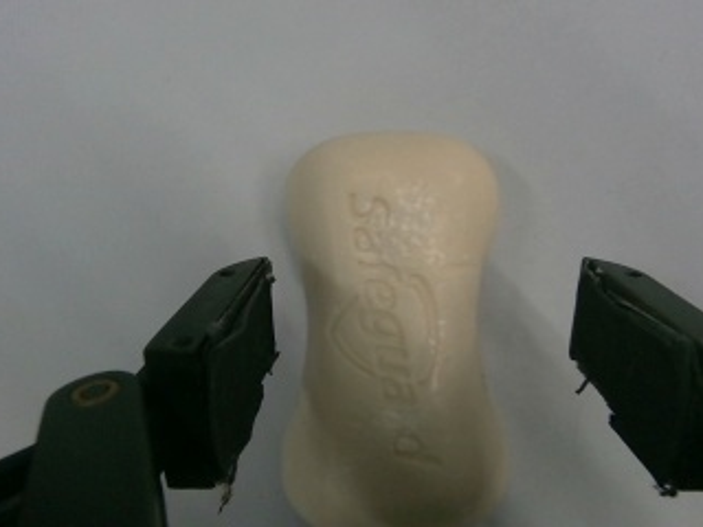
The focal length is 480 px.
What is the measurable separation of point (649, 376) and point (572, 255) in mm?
61

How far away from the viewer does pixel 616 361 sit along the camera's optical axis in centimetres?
8.0

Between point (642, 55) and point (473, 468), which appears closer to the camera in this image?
point (473, 468)

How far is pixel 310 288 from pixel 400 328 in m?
0.022

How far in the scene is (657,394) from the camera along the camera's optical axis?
2.73 inches

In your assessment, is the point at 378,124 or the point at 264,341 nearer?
the point at 264,341

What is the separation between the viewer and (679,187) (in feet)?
0.416

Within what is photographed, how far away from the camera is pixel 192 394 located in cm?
6.8

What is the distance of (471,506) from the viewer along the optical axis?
0.317 ft

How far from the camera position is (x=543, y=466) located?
0.124 metres

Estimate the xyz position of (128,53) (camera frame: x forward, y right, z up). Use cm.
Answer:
(14.5, -6.6, 6.2)

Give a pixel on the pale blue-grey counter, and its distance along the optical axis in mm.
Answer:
[84, 132], 143 mm

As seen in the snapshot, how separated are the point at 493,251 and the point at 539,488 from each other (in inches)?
2.54

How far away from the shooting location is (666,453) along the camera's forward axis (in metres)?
0.067

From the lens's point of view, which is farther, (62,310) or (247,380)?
(62,310)

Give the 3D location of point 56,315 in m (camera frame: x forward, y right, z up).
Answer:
(0.139, -0.082, -0.014)

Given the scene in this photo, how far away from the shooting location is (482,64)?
0.135 m

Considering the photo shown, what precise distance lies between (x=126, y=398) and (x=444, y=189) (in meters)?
0.070
